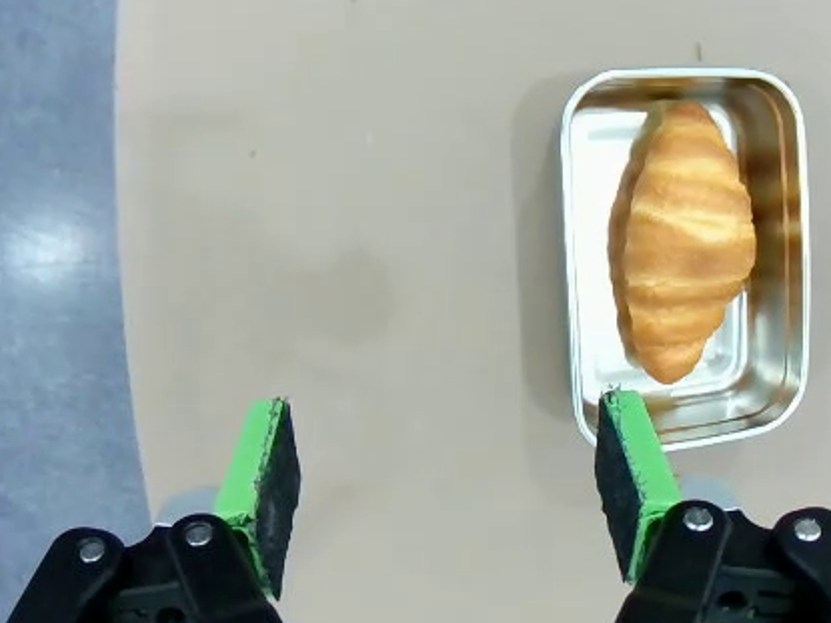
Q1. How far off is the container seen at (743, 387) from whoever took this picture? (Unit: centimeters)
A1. 39.0 centimetres

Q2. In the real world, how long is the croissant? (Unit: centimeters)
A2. 14.7 centimetres

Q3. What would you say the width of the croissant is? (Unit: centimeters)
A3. 7.6 centimetres

